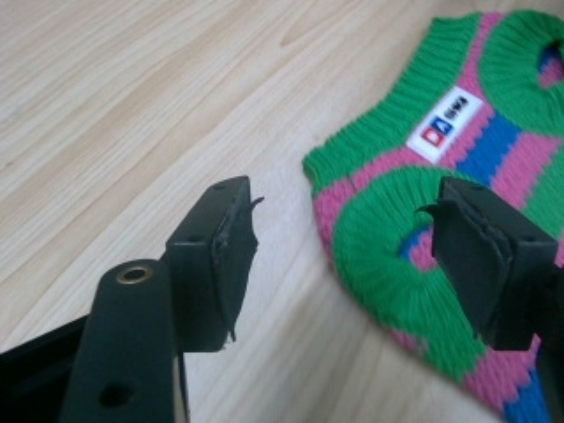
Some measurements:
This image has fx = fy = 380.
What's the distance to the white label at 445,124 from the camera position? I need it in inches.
6.1
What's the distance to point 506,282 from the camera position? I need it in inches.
2.8
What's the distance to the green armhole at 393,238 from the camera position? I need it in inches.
5.4
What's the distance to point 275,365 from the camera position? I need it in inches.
5.1
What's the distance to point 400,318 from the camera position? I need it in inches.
4.9
